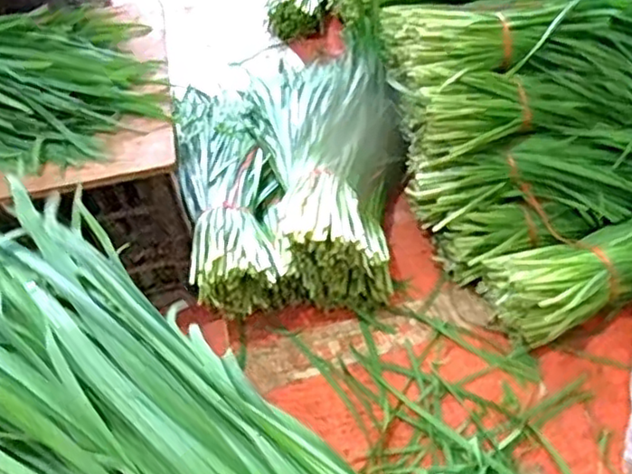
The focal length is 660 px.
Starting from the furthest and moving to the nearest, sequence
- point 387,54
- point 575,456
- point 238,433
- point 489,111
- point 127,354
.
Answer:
point 387,54, point 489,111, point 575,456, point 127,354, point 238,433

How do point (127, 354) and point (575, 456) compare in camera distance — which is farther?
point (575, 456)

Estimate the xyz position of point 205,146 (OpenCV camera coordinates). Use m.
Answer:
(-0.166, -0.137, 0.999)

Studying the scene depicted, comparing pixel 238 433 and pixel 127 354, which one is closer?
pixel 238 433

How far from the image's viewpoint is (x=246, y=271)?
2.656 ft

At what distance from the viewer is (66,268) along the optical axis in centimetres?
36.7

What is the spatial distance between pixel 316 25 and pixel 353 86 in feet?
0.98

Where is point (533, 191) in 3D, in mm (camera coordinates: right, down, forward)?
(294, -62, 905)

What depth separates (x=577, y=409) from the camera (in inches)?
32.21

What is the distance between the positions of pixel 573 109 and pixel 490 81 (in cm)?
12.1

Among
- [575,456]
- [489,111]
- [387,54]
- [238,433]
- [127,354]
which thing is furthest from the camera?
[387,54]

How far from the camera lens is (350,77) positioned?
1.02m

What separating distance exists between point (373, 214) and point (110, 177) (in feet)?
1.20

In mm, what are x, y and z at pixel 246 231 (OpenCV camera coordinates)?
(-89, -8, 847)

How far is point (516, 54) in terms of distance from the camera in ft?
2.99

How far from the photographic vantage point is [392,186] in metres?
0.98

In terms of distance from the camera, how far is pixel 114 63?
2.549 ft

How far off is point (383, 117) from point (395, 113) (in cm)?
1.9

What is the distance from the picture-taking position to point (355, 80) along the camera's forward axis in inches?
39.62

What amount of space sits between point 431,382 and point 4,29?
25.96 inches

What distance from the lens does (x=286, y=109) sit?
1031 millimetres

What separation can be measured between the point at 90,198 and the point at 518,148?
1.835 feet

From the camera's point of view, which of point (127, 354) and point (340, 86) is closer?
point (127, 354)
